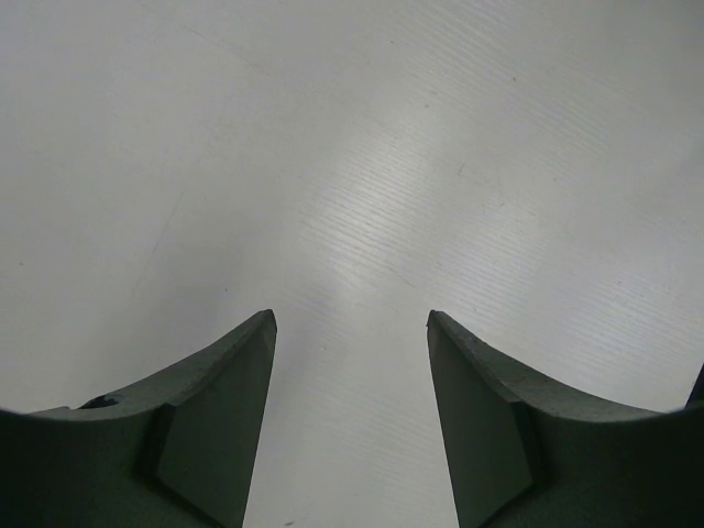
Query: How far away from the viewer does the spot at pixel (552, 385) sit?
Options: 85 millimeters | 169 millimeters | 43 millimeters
Result: 85 millimeters
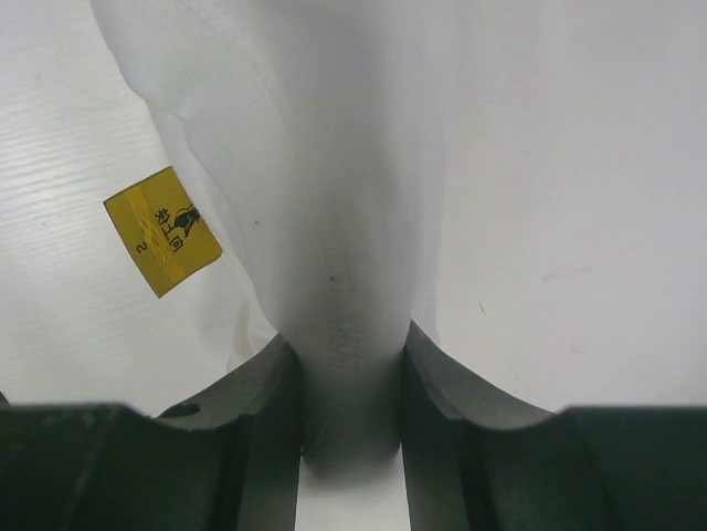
Query: How far away from the viewer does the spot at pixel (436, 19) sit?
Options: 510 millimeters | 272 millimeters
Result: 272 millimeters
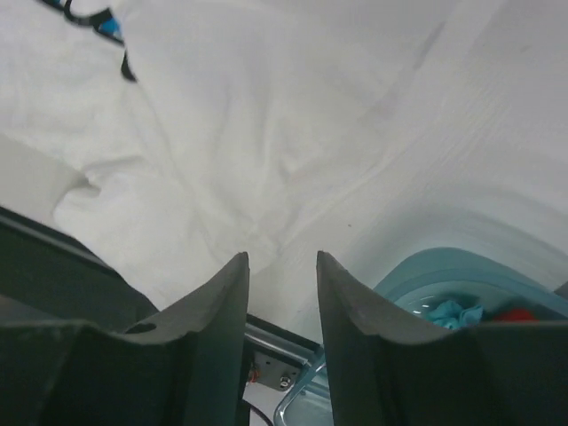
Query: How far away from the viewer does the spot at pixel (497, 81) sit?
Options: 117 millimeters | 255 millimeters | 173 millimeters | 376 millimeters
Result: 255 millimeters
